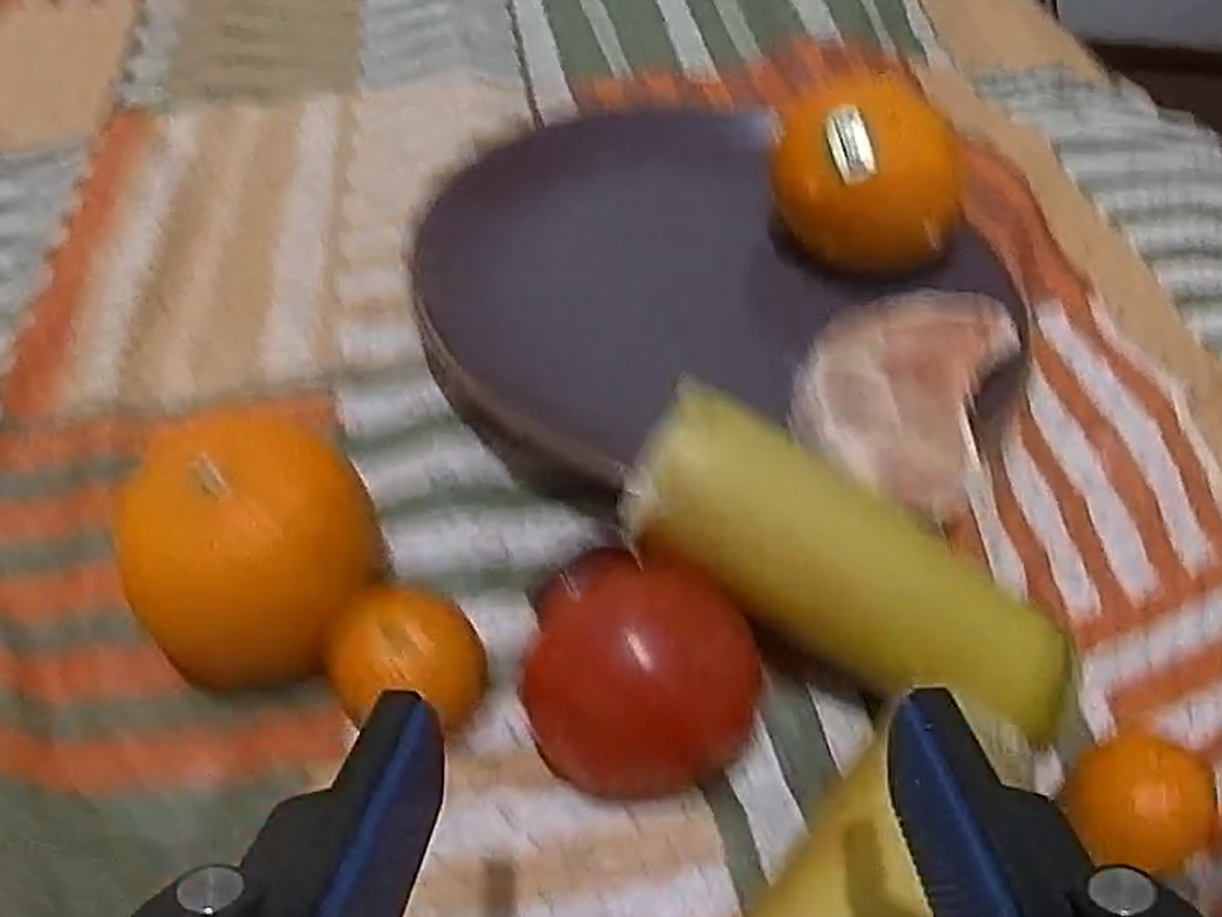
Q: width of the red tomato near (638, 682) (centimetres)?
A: 4.6 cm
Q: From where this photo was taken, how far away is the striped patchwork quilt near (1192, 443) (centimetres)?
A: 26.9 cm
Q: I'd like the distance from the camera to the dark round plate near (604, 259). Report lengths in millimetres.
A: 298 mm
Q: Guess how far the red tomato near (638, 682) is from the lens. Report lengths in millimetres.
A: 173 mm
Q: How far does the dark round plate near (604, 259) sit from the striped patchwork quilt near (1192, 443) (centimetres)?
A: 20.2 cm
